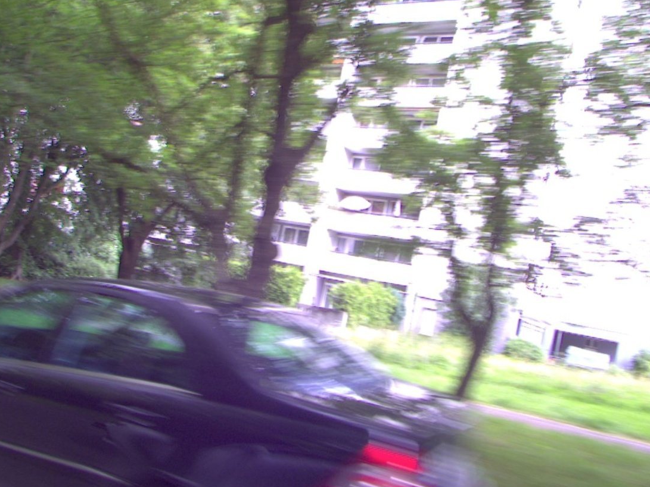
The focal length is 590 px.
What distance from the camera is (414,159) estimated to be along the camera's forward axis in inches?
304

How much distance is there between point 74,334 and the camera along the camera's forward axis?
2.92 meters

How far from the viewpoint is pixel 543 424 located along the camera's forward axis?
10.0 metres

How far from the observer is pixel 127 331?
449cm

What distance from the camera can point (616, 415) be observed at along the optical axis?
11718 millimetres

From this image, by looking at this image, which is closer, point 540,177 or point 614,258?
point 540,177

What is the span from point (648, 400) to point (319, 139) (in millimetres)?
11065

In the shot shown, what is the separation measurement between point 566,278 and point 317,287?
31.9 meters

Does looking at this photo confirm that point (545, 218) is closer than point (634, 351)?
Yes

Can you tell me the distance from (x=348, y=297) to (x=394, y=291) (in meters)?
5.74

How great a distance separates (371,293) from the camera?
97.8 feet

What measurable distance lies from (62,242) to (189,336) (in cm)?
3293

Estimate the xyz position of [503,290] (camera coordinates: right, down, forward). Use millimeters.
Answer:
(2166, 555, 7212)

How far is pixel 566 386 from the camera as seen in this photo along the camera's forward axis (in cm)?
1395

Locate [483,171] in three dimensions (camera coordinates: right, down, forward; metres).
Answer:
(2.20, -0.95, 8.34)

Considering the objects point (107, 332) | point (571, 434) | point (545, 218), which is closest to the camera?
point (107, 332)

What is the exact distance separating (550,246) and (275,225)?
3.94 meters

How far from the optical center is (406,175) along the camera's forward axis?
824cm

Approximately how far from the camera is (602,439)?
30.2ft

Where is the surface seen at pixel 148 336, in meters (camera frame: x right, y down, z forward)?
(-0.81, 0.41, 2.66)

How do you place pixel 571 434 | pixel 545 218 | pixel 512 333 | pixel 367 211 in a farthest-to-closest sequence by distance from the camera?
pixel 367 211 > pixel 512 333 > pixel 571 434 > pixel 545 218

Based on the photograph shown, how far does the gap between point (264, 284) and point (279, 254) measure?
1.06ft

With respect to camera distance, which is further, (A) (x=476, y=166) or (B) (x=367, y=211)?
(B) (x=367, y=211)
